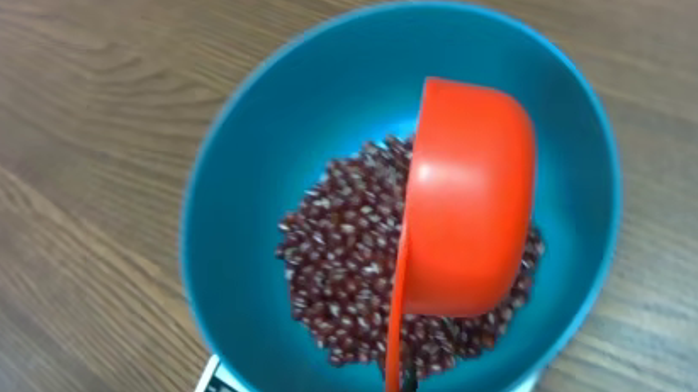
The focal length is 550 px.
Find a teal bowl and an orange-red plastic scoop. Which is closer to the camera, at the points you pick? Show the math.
Teal bowl: pixel (332, 94), depth ~ 25.8 cm
Orange-red plastic scoop: pixel (474, 155), depth ~ 14.0 cm
Compare the depths: 14.0 < 25.8
Answer: orange-red plastic scoop
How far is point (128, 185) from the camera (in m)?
0.376
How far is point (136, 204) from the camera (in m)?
0.368
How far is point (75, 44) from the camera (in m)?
0.438
